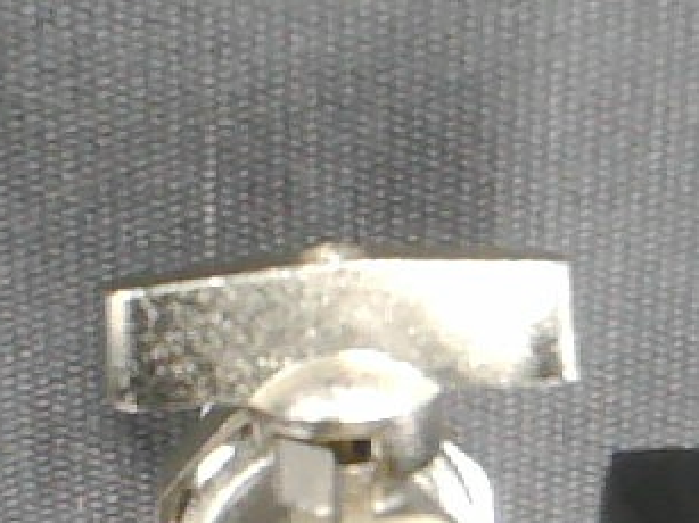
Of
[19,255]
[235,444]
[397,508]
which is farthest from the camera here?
[19,255]

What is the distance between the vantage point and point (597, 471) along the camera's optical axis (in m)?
0.178

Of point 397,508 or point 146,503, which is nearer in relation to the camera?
point 397,508

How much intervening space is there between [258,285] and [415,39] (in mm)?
69

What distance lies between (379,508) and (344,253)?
1.09 inches

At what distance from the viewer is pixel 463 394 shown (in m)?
0.157

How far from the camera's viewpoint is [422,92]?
0.164 meters

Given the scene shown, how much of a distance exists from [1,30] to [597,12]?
90 mm

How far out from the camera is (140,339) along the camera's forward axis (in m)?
0.108

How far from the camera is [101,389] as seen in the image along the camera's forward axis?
16.0 cm

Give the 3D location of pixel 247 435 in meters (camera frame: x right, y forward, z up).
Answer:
(-0.011, 0.125, -0.019)

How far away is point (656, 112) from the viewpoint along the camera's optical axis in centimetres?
18.3

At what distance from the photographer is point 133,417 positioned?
0.161 meters

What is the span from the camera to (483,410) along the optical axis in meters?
0.184

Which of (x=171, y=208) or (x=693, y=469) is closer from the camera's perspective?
(x=693, y=469)

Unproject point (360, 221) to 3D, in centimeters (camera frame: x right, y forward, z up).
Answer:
(0.2, 17.6, 0.6)

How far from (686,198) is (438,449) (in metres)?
0.084

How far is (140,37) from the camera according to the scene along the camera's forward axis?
15.9 centimetres

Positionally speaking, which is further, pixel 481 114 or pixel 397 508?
pixel 481 114

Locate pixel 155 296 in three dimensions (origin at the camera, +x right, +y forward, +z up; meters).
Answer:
(-0.019, 0.108, -0.003)

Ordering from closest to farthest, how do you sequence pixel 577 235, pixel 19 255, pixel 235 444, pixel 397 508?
pixel 397 508, pixel 235 444, pixel 19 255, pixel 577 235

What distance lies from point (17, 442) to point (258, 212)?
0.169ft
